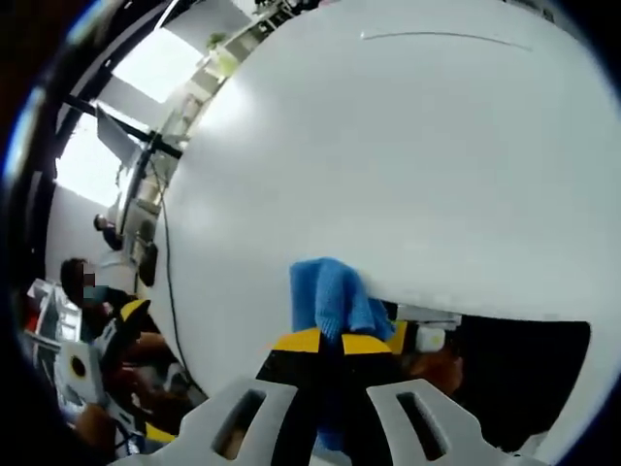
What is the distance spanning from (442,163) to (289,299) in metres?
0.159

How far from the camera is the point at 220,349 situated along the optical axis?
188mm

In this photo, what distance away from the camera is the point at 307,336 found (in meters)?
0.094

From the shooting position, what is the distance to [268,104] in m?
0.260

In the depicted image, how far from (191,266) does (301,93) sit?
287mm

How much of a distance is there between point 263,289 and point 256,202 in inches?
3.60

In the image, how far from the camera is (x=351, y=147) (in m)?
0.167

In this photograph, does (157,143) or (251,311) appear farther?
(157,143)

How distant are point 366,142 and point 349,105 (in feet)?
0.198

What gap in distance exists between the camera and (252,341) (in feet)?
0.551

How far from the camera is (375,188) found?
5.79 inches

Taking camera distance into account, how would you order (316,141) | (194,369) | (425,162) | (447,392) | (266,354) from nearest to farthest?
(447,392), (425,162), (266,354), (316,141), (194,369)

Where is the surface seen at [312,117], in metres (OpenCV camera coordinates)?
(-0.010, -0.134, 0.201)

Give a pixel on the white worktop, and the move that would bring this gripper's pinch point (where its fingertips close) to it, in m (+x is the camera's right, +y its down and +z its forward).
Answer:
[408, 165], offset (0.054, -0.110, 0.011)

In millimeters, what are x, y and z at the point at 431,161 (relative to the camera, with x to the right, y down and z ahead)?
(82, -57, 130)

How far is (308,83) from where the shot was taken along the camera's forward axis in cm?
22.9

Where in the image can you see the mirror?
(514,374)

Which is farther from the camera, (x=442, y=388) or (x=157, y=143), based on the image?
(x=157, y=143)

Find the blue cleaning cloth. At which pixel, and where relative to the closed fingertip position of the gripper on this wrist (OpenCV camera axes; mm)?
(330, 296), offset (-7, -24, -20)

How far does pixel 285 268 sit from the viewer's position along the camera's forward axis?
169 millimetres
